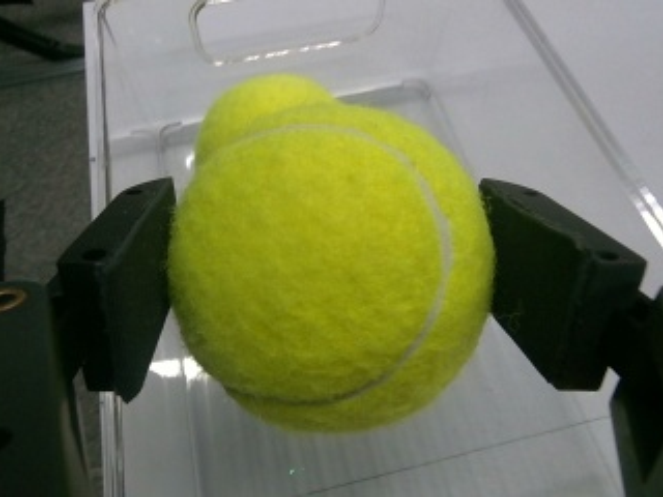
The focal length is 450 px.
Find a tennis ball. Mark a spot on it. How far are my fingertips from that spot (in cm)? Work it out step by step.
Where the fingertips would meet: at (315, 229), depth ≈ 10.8 cm
Tennis ball: at (330, 253), depth ≈ 7.9 cm
Ahead = object depth - fingertip depth = 7.9 - 10.8 = -2.9 cm
Right of the fingertips ≈ 0.1 cm
Down from the fingertips ≈ 0.6 cm
Distance = √(ahead² + right² + down²) = √((-2.9)² + 0.1² + 0.6²) = 3.0 cm
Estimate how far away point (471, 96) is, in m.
0.246
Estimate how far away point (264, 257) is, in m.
0.082
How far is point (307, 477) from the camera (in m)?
0.165
